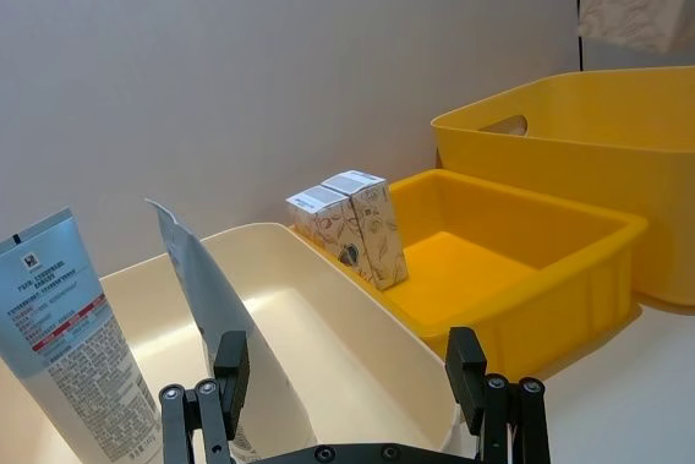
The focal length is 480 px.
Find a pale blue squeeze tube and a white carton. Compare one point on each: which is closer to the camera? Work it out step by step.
Pale blue squeeze tube: at (32, 294), depth ≈ 24.7 cm
White carton: at (366, 191), depth ≈ 40.0 cm
Comparison: 24.7 < 40.0
Closer to the camera: pale blue squeeze tube
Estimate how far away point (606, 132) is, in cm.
52.6
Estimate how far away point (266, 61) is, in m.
0.44
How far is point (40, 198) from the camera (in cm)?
41.0
